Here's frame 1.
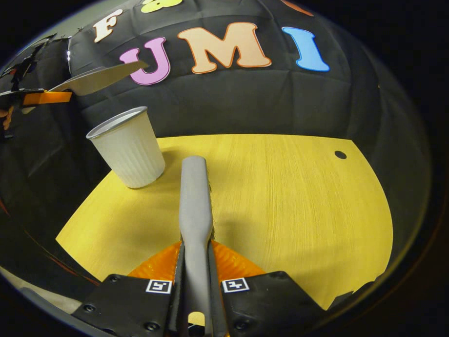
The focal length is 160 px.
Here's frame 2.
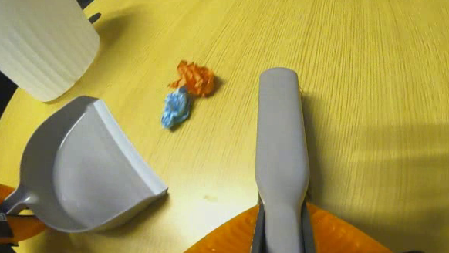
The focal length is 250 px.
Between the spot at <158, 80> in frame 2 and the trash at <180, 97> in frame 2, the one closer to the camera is the trash at <180, 97> in frame 2.
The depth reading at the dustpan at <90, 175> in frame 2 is 30 cm.
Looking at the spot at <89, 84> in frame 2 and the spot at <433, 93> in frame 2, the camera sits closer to the spot at <433, 93> in frame 2.
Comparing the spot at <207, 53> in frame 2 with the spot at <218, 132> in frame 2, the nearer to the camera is the spot at <218, 132> in frame 2.
